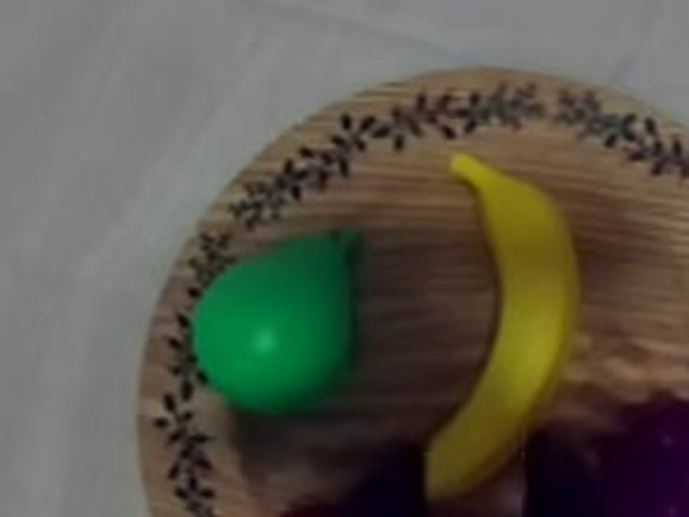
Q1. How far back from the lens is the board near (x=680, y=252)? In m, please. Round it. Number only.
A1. 0.37

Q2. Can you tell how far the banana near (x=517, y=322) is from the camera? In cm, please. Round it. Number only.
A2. 35

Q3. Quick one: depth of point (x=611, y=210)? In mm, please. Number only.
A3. 379

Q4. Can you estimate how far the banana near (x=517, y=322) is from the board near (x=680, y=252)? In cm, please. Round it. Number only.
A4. 8

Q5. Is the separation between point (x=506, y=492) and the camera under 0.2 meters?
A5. no

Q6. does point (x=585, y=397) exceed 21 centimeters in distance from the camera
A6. yes

